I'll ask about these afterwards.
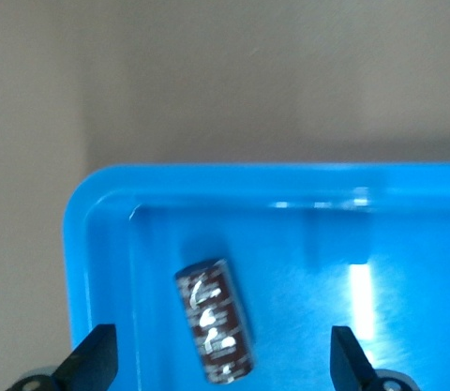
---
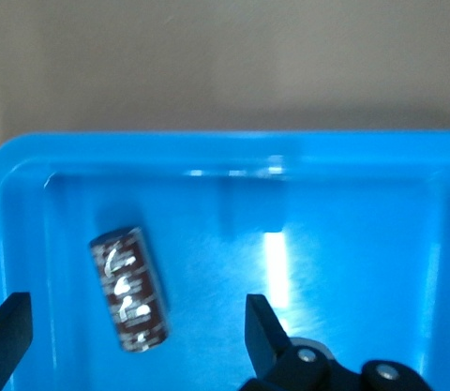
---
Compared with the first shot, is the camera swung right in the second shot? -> yes
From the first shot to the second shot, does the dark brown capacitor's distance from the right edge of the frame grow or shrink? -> grow
